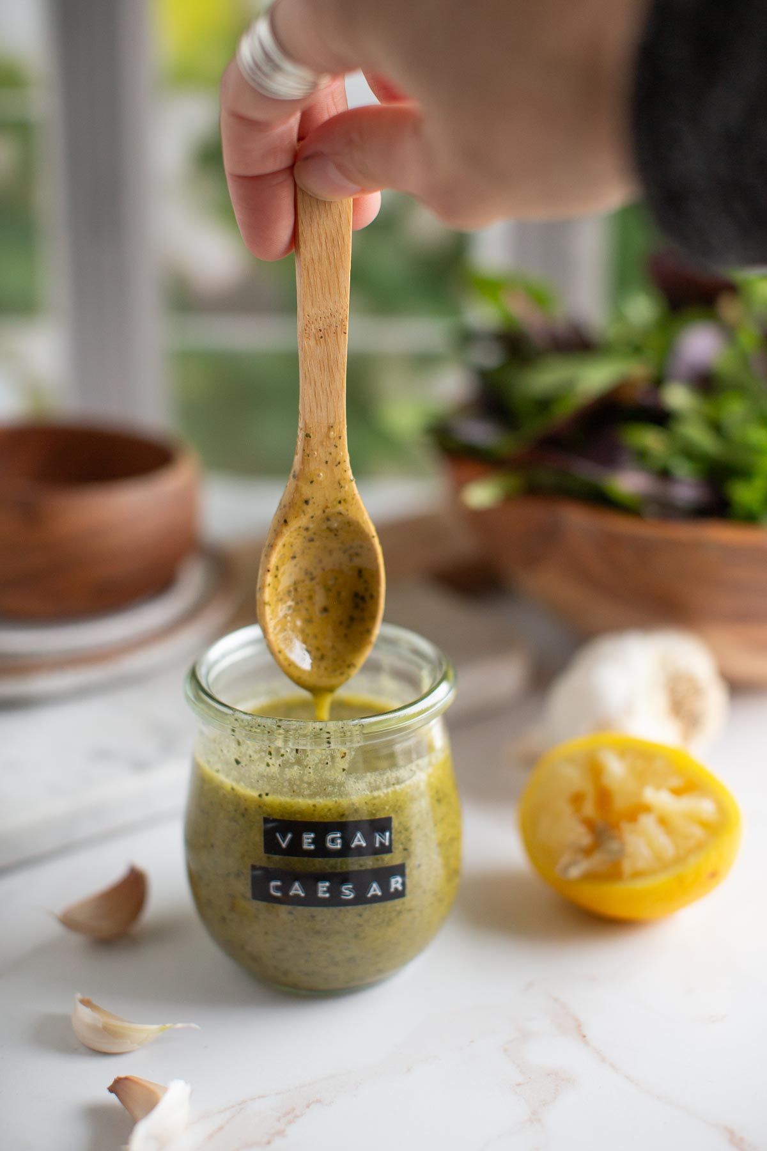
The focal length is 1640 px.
| the glass jar seen at (x=321, y=814) depth (from camera) | 0.407 m |
| estimated depth of the wooden spoon seen at (x=322, y=488) | 0.421 m |
| line length the jar rim seen at (x=320, y=728) to the spoon handle seen at (x=323, y=310) | 0.105 m |
| range to the jar rim seen at (x=320, y=728) | 0.406 m |
| depth at the spoon handle seen at (x=323, y=310) | 0.411 m |
